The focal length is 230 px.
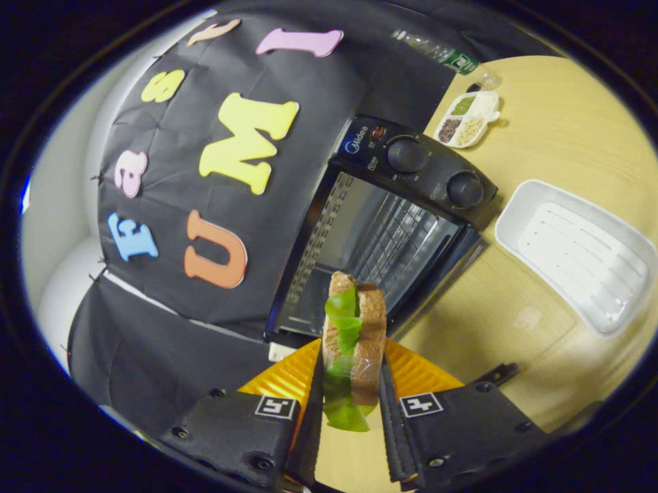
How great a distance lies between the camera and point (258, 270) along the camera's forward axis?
827mm

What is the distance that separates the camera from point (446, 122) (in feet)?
1.107

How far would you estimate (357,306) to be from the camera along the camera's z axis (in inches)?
4.63

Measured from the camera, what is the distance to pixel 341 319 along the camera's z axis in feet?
0.366

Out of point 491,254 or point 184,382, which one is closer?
point 491,254

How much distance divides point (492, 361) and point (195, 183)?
2.992 ft

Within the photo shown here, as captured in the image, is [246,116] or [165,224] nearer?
[246,116]

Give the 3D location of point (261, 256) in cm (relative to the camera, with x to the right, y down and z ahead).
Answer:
(-25.0, 4.1, 79.8)

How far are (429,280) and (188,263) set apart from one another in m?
0.930

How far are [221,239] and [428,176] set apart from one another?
0.772 metres

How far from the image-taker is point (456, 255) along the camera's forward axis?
22.3cm

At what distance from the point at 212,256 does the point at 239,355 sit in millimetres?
569

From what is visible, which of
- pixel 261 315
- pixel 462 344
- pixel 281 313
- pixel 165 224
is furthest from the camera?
pixel 261 315

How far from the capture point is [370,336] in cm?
10.5

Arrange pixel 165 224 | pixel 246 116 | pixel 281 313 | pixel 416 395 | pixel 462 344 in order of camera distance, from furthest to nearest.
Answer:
pixel 165 224 → pixel 246 116 → pixel 281 313 → pixel 462 344 → pixel 416 395

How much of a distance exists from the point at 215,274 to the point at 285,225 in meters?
0.409

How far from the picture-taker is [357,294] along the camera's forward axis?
123 mm

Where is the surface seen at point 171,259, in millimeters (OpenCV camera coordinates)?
(-707, 63, 810)

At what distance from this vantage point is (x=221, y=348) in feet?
2.950

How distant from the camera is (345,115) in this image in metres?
0.538

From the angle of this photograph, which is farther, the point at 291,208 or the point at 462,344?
the point at 291,208

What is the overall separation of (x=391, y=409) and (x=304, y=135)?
2.273 feet

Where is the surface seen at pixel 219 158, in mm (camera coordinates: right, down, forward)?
(-371, -335, 627)
